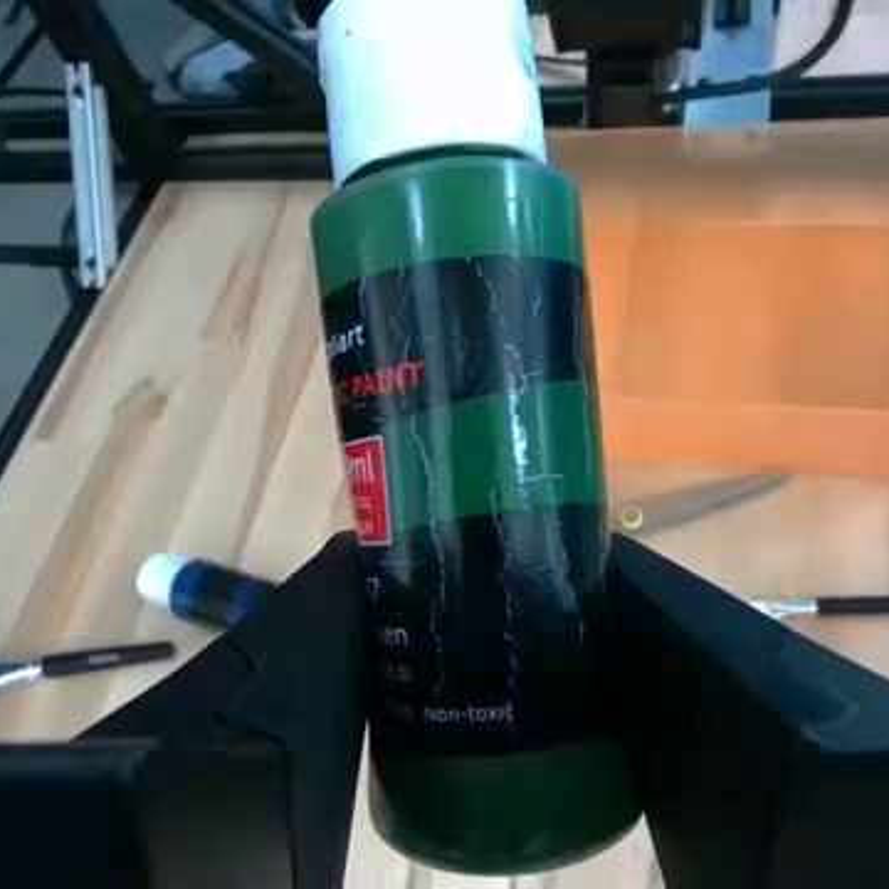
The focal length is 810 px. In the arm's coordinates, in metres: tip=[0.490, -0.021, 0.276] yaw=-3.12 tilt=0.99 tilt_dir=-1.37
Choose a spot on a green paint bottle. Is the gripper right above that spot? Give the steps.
Green paint bottle: at (463, 470)
Spot straight below the gripper: (497, 574)
Gap right in the picture ~ 0.002 m
Gap up in the picture ~ -0.001 m
Picture right, in the arm's axes = (cos(yaw), sin(yaw)) = (cos(-3.12), sin(-3.12)) = (-1.000, -0.022)
Picture up, in the arm's axes = (-sin(yaw), cos(yaw)) = (0.022, -1.000)
Move = gap right * picture right + gap up * picture up = 0.002 * (-1.000, -0.022) + (-0.001) * (0.022, -1.000) = (-0.002, 0.001) m
Target = tip + move = (0.490, -0.021) + (-0.002, 0.001) = (0.488, -0.020) m
Length of the move = sqrt((-0.002)**2 + 0.001**2) = 0.002 m
Lined up (within 0.02 m)? 0.002 < 0.02, so yes
